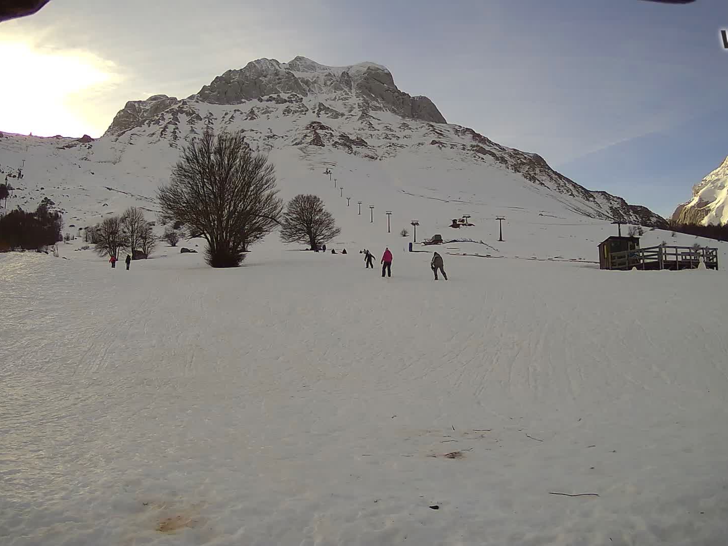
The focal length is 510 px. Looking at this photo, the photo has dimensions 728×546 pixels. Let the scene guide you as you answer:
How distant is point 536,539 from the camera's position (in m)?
5.72

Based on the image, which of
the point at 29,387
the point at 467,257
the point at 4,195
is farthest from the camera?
the point at 467,257

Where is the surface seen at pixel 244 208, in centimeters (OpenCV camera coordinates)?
(-892, -485, 3814)

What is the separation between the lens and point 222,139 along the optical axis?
131 feet

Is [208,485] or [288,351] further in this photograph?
[288,351]

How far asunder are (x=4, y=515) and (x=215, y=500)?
2543 millimetres

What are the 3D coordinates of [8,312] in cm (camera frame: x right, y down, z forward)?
(-1451, 162, 2087)

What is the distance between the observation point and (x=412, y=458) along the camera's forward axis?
8585 millimetres

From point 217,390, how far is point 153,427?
10.2ft

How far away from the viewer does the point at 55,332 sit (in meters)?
18.6

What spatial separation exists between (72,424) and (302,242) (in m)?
56.1

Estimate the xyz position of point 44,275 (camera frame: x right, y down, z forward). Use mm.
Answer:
(-18016, 150, 28833)

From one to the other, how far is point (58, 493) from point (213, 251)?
106 feet

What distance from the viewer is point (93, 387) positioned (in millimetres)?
13291

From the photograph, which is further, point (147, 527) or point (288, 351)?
point (288, 351)

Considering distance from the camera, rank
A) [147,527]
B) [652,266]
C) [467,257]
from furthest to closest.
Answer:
[467,257], [652,266], [147,527]

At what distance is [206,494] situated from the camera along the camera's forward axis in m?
7.18

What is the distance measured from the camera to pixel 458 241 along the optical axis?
7140 cm

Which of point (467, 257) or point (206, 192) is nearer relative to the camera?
point (206, 192)

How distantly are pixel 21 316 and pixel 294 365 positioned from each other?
1257cm

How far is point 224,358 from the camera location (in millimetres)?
16385

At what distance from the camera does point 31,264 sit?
31820mm

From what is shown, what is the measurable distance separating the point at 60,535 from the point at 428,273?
2951 cm
